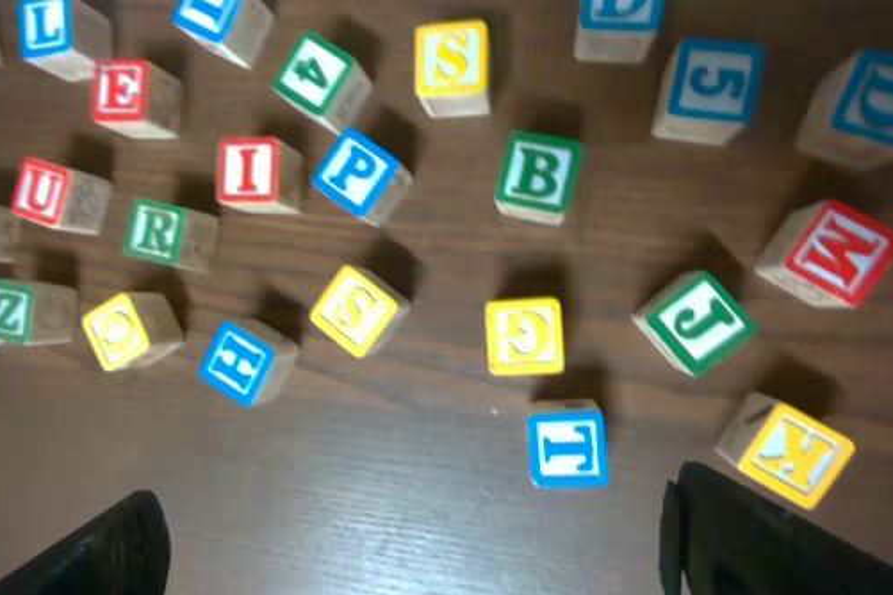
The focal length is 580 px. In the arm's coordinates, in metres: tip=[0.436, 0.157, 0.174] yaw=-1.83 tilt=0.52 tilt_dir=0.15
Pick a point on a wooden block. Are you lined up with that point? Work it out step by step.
Wooden block: at (786, 451)
Where the gripper would land: (489, 409)
Error right in the picture ≈ 0.113 m
Error up in the picture ≈ -0.009 m
Picture right, in the arm's axes = (cos(yaw), sin(yaw)) = (cos(-1.83), sin(-1.83)) = (-0.256, -0.967)
Picture up, in the arm's axes = (-sin(yaw), cos(yaw)) = (0.967, -0.256)
Move = error right × picture right + error up × picture up = 0.113 × (-0.256, -0.967) + (-0.009) × (0.967, -0.256) = (-0.038, -0.107) m
Target = tip + move = (0.436, 0.157) + (-0.038, -0.107) = (0.398, 0.050) m
Distance to move = √((-0.038)² + (-0.107)²) = 0.114 m
Lined up (within 0.02 m)? 0.114 ≥ 0.02, so no
